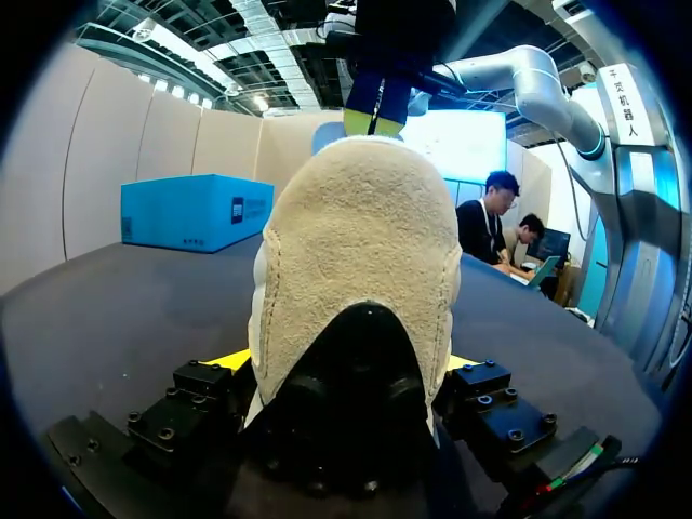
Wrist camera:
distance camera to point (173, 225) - 34.2 centimetres
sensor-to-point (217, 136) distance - 200.5 centimetres
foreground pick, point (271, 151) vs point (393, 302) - Point (393, 302)
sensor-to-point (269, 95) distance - 402.0 centimetres
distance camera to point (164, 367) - 10.3 centimetres
